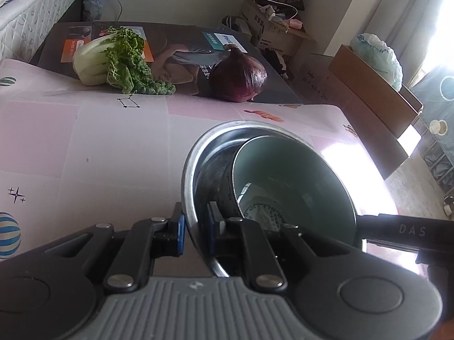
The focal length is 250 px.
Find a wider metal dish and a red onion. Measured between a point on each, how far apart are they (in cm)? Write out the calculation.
Wider metal dish: at (208, 157), depth ≈ 18.3 cm
Red onion: at (238, 78), depth ≈ 39.7 cm
Gap in the image plane ≈ 13.7 cm
Depth gap = 39.7 − 18.3 = 21.4 cm
Straight-line distance = √(gap in the image plane² + depth gap²) = √(13.7² + 21.4²) = 25.4 cm
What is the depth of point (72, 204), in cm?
19.8
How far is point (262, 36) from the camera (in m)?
1.321
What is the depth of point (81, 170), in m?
0.222
